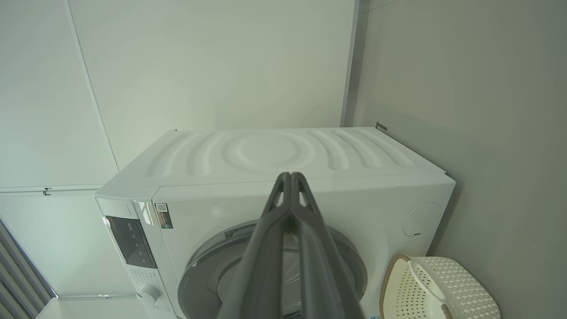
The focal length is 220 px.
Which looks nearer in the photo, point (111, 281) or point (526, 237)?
point (526, 237)

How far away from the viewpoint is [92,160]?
104.3cm

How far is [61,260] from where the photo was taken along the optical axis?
1212 millimetres

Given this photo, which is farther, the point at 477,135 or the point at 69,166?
the point at 69,166

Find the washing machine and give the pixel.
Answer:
(274,155)

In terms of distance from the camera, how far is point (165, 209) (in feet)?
1.440

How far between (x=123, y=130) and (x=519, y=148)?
53.61 inches

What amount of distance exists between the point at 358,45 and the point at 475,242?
35.38 inches

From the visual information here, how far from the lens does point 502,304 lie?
398 millimetres

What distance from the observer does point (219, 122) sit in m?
1.052

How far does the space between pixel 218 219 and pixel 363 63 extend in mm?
901

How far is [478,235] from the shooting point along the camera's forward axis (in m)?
0.453

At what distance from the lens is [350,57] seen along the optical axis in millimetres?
1019

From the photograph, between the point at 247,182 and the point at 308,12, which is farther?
the point at 308,12

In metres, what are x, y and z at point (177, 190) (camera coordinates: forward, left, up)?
(0.456, 0.225, -0.029)

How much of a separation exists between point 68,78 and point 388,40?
1.327 metres

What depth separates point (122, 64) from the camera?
0.911m

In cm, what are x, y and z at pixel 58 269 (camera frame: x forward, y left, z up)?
(123.2, 136.0, -55.7)
